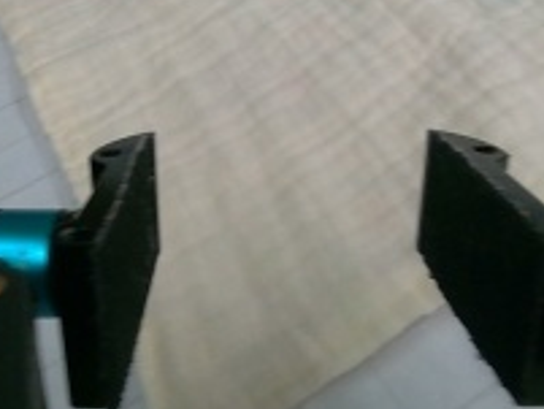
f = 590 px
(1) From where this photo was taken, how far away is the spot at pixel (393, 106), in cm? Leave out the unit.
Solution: 17.7
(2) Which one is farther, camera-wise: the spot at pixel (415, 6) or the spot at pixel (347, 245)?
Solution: spot at pixel (415, 6)
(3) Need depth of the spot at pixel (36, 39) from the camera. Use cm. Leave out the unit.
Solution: 21.7
